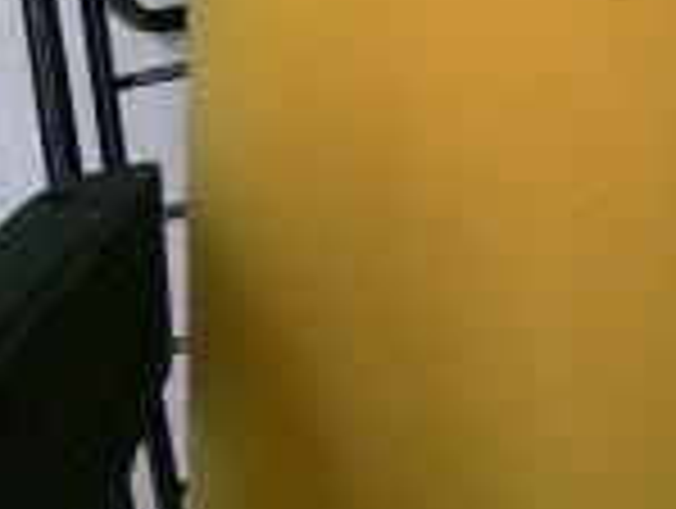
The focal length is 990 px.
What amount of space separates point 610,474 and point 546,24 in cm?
4.3

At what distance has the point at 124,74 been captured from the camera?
168 mm

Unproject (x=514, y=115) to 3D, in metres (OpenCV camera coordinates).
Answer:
(0.017, -0.013, 0.093)

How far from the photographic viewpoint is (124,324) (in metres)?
0.085

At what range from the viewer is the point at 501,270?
94mm

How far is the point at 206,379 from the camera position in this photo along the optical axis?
0.083m

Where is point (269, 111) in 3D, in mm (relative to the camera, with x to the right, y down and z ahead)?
(-6, -14, 97)

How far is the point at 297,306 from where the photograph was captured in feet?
0.315

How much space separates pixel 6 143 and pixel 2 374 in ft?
0.365

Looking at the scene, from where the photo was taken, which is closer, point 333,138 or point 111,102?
point 333,138

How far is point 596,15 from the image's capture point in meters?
0.092

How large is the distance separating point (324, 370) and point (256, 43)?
0.032 meters

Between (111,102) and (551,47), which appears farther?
(111,102)

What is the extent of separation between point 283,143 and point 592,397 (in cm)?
3.8

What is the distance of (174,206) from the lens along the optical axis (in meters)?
0.163

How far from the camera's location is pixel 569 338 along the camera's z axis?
9.3 cm

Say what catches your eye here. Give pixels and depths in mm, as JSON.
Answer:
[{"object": "yellow sponge", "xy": [551, 215], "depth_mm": 93}]
